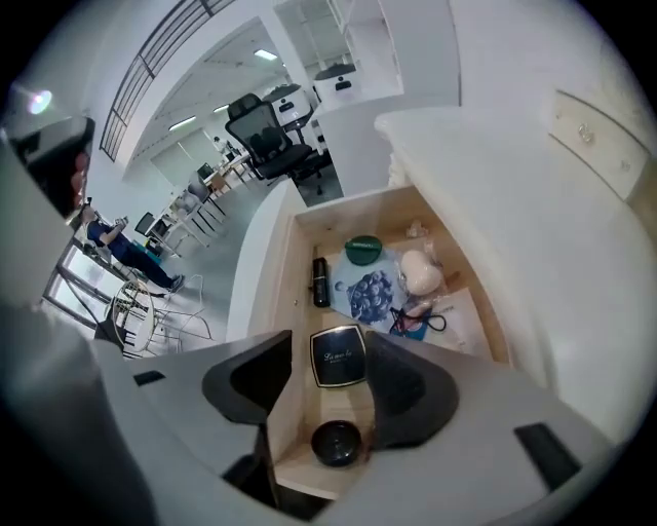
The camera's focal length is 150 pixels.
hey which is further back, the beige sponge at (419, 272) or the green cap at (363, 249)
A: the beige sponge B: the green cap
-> B
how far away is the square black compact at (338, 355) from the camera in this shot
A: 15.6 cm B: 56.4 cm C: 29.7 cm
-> A
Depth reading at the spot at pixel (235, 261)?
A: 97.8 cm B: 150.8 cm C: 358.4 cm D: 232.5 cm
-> B
